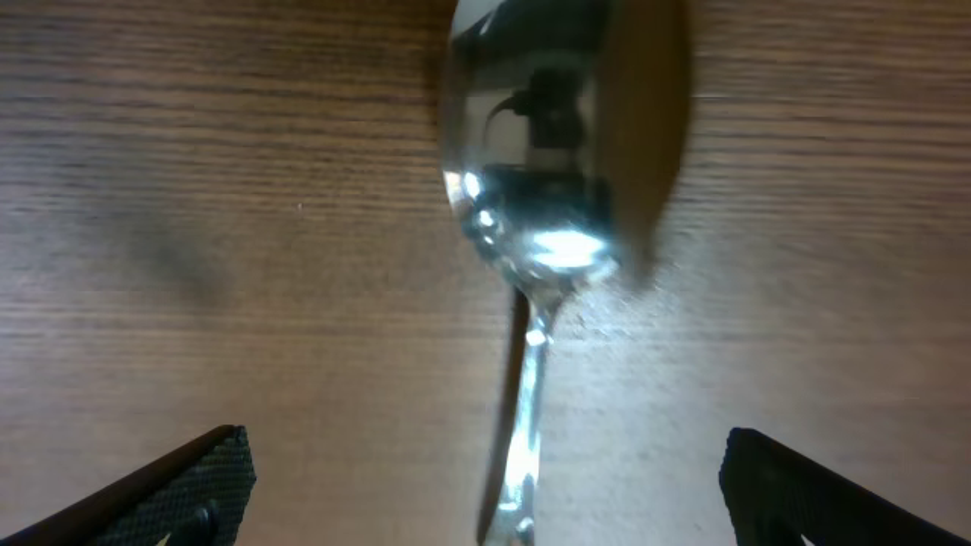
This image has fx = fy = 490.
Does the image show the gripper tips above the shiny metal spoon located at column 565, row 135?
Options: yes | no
no
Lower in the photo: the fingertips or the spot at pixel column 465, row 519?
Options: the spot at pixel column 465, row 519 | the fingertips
the spot at pixel column 465, row 519
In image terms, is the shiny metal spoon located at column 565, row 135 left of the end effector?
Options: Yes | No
No
